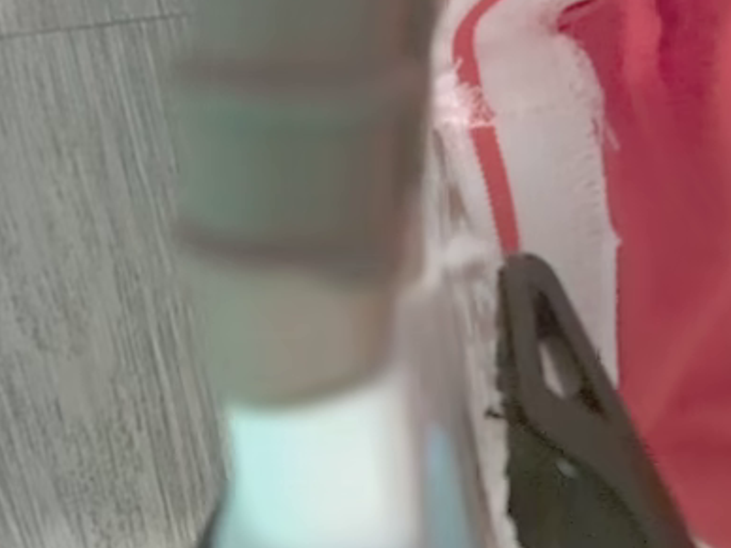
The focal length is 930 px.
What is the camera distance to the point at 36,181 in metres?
0.206

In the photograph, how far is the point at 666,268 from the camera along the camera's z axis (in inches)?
5.72

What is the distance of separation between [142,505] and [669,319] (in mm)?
146

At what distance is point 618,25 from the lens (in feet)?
0.445

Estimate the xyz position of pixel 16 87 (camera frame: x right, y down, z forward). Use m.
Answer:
(-0.072, -0.039, 0.198)

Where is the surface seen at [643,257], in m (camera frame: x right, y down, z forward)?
(0.045, -0.003, 0.145)

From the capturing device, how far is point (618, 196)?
141 millimetres

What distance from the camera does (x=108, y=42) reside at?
194 mm

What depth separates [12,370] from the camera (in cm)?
22.4

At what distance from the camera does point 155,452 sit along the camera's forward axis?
23.3cm

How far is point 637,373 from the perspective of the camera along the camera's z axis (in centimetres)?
15.1

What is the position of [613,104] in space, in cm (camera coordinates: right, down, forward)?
(3.8, -2.6, 13.7)

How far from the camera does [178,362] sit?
22.4 centimetres
